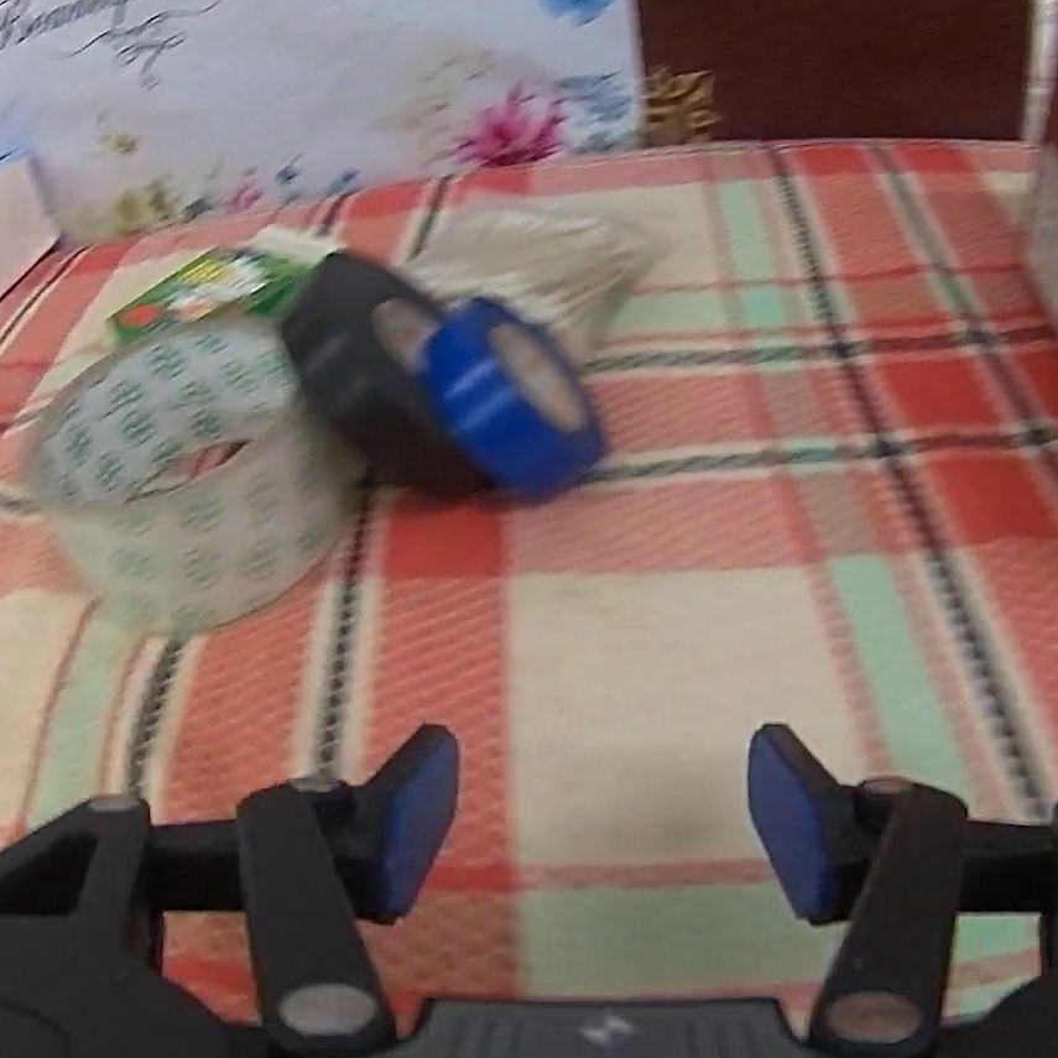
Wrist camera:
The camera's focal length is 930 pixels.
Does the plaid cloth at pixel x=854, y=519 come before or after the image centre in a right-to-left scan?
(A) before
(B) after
(A)
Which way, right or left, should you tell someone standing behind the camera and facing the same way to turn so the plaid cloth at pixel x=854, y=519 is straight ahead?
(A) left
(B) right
(B)
